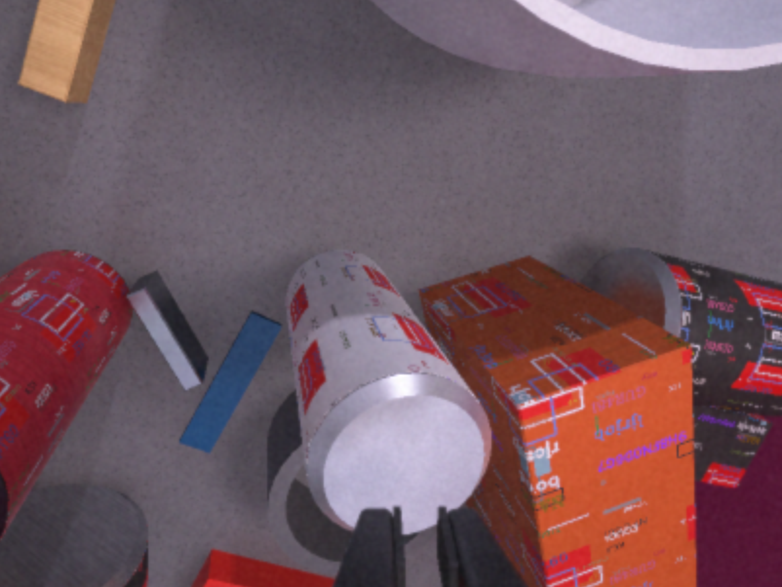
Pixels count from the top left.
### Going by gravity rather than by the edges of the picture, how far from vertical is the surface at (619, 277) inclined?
approx. 0 deg

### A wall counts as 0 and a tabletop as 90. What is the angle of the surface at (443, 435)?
approx. 90 deg

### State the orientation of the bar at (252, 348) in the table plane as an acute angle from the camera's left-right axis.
approx. 58 deg

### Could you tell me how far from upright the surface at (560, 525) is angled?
approx. 90 deg

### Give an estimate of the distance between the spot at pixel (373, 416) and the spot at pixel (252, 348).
approx. 14 cm

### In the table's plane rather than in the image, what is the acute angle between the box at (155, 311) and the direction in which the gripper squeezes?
approx. 69 deg

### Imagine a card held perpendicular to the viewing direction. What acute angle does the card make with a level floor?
approx. 25 deg

